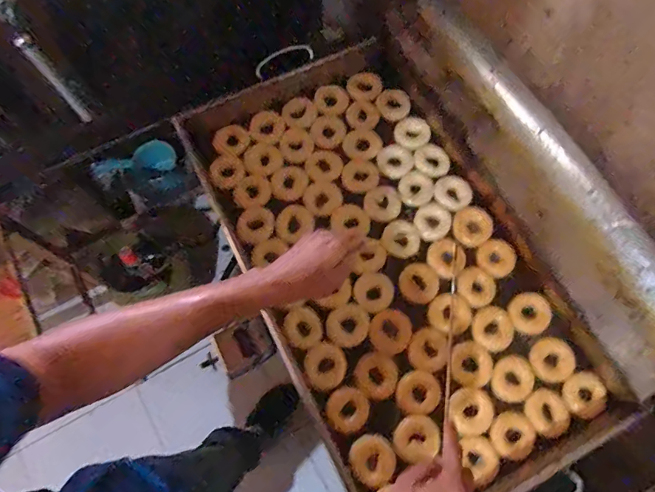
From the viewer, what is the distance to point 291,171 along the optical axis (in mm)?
906

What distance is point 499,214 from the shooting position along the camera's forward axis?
2.728 feet

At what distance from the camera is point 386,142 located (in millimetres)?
915

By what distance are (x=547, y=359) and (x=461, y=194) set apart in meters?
0.348

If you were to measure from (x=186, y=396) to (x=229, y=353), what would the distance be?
12.0 cm

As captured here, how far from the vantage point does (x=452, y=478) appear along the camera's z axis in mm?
482

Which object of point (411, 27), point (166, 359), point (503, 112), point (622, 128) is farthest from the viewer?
point (411, 27)

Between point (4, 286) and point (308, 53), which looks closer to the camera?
point (308, 53)

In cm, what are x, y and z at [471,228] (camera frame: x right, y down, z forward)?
(28.2, -3.3, 83.5)

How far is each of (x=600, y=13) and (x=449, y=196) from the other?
1.222 feet

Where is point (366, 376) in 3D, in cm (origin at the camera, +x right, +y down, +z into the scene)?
(7.0, 23.0, 75.5)

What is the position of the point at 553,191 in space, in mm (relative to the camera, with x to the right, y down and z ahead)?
(412, -99, 774)

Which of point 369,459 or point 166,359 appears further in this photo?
point 369,459

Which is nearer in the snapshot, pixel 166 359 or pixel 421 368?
pixel 166 359

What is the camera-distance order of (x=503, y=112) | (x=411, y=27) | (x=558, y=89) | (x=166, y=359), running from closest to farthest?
(x=166, y=359), (x=558, y=89), (x=503, y=112), (x=411, y=27)

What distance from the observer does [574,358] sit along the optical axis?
74.0 centimetres

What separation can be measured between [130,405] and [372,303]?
0.516 m

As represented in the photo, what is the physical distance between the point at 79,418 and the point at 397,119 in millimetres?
857

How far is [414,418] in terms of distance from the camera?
2.375 ft

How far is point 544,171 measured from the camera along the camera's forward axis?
0.781m

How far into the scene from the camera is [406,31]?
0.907 metres

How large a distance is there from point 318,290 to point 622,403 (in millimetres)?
546

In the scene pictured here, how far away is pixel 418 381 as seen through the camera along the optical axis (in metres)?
0.748
